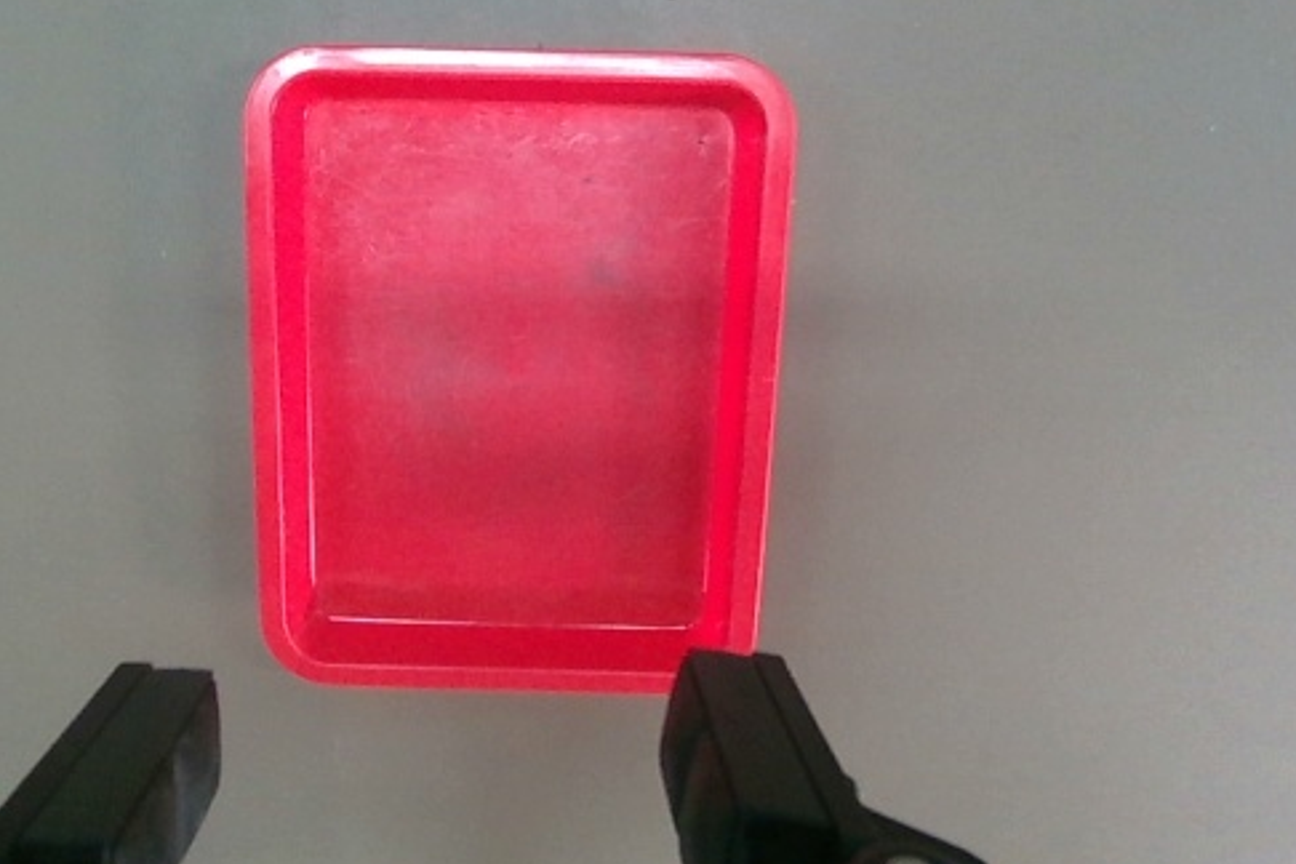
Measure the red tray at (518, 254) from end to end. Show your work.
Physical size ~ 33.1 cm
Edge pixels: (507, 687), (521, 53)
Apparent size = sqrt((521 - 507)**2 + (687 - 53)**2) = 634 px
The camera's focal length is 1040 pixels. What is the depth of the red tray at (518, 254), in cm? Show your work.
Distance from the camera = focal length * physical size / apparent size = 1040 * 33.1 / 634 = 54.3 cm
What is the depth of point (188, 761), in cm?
16.3
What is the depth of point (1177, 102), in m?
0.513
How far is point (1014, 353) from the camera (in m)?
0.542
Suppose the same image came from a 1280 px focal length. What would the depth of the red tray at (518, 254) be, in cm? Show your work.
Distance from the camera = focal length * physical size / apparent size = 1280 * 33.1 / 634 = 66.8 cm
